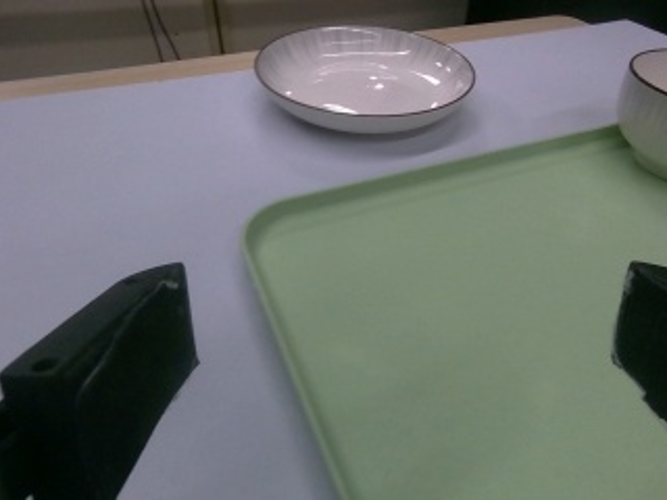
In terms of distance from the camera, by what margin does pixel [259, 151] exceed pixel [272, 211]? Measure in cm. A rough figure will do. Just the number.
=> 7
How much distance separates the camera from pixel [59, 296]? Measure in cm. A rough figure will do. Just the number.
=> 23
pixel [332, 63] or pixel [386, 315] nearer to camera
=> pixel [386, 315]
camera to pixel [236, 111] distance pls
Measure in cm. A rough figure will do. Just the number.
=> 37
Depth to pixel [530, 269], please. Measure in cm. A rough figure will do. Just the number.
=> 24
